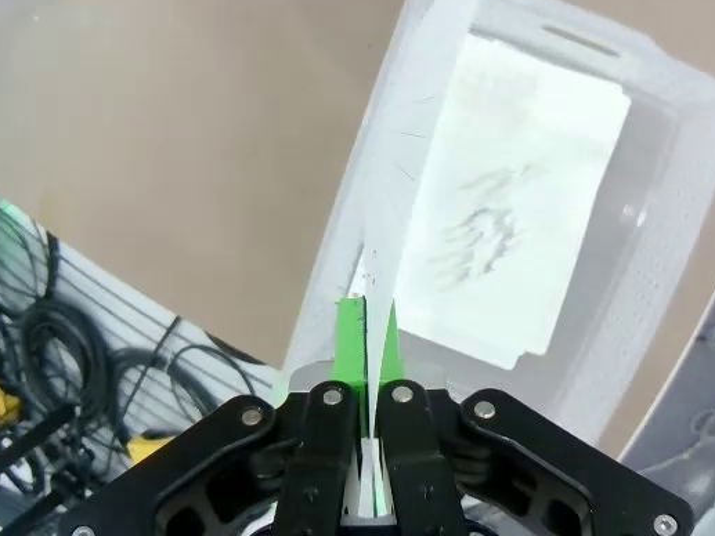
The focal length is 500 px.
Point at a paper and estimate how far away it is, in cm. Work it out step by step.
Location: (527, 131)
Edge pixels: (454, 348), (550, 64)
Size in pixels = √((550 − 454)² + (348 − 64)²) = 300 px
True size ≈ 22.3 cm
Distance from the camera = focal length × true size ÷ size in pixels = 500 × 22.3 ÷ 300 = 37.2 cm
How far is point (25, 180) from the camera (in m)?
0.44
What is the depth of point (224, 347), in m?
0.56
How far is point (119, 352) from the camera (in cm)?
61.1
